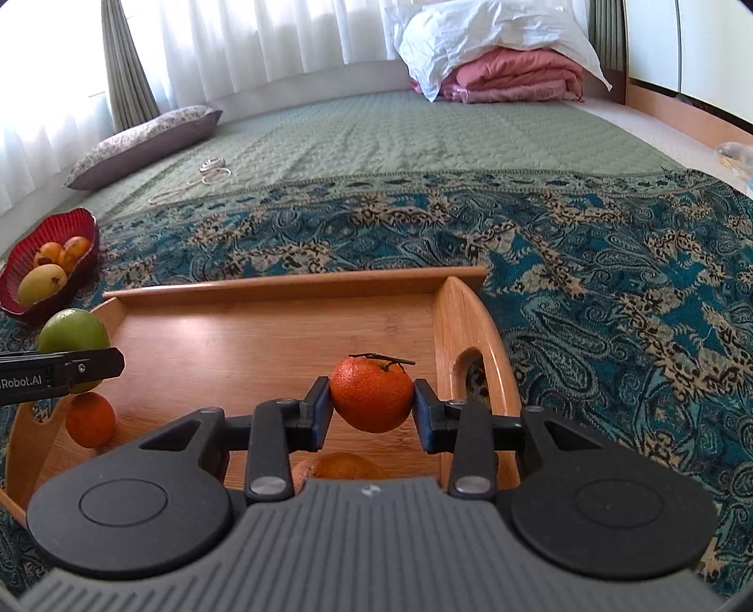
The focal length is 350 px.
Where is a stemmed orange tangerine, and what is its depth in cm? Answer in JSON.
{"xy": [372, 393], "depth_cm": 12.2}
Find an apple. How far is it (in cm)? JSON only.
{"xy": [73, 330], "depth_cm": 16.2}
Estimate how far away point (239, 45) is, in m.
1.171
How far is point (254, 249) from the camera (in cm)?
36.8
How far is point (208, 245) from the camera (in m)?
0.391
